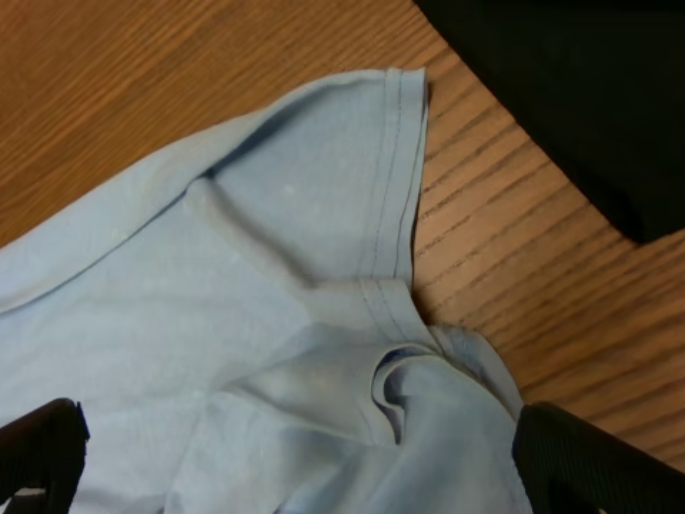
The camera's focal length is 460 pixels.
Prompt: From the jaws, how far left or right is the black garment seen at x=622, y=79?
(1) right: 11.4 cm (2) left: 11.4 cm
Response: (1)

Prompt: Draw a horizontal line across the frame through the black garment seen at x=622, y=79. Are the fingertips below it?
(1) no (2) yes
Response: (2)

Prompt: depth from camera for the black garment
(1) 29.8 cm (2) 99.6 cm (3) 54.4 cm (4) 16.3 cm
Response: (4)

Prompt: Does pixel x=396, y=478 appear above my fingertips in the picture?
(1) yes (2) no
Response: (2)

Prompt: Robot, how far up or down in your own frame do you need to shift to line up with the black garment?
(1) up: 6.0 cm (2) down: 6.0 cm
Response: (1)

